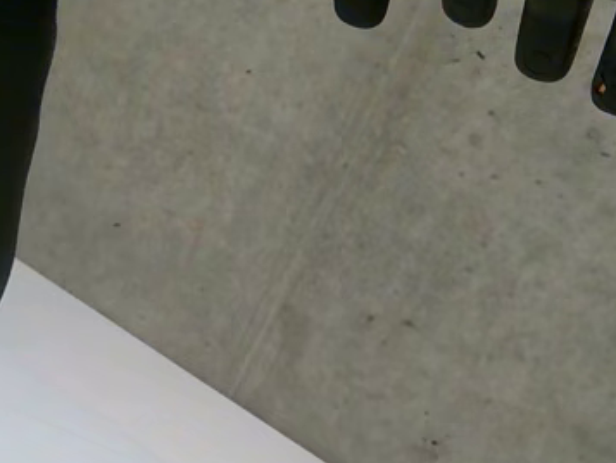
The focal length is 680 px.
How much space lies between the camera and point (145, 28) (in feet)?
2.53

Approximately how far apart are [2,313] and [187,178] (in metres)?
0.23

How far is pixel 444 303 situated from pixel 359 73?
0.24 metres

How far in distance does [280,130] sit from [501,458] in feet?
1.28

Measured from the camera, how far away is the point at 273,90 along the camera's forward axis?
2.348 ft

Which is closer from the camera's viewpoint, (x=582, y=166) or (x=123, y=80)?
(x=582, y=166)

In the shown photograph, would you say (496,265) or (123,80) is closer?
(496,265)

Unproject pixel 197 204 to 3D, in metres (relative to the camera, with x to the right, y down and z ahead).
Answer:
(-0.119, -0.028, 0.746)

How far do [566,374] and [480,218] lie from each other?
163mm

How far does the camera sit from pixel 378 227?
0.67 m

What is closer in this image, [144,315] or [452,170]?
[452,170]

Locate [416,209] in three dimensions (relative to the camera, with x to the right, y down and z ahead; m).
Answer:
(0.106, -0.020, 0.659)

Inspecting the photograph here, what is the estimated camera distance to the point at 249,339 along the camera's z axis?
0.72 metres

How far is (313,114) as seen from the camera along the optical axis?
0.70 m

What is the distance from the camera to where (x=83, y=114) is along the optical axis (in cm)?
80.1

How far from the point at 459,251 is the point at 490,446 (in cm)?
18.7

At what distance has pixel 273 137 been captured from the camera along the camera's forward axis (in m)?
0.71

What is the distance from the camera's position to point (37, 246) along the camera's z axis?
0.82 meters

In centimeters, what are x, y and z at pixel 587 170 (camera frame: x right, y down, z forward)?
(25.1, -5.5, 60.4)

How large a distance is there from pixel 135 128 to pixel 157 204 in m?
0.09

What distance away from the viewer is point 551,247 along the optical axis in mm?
613
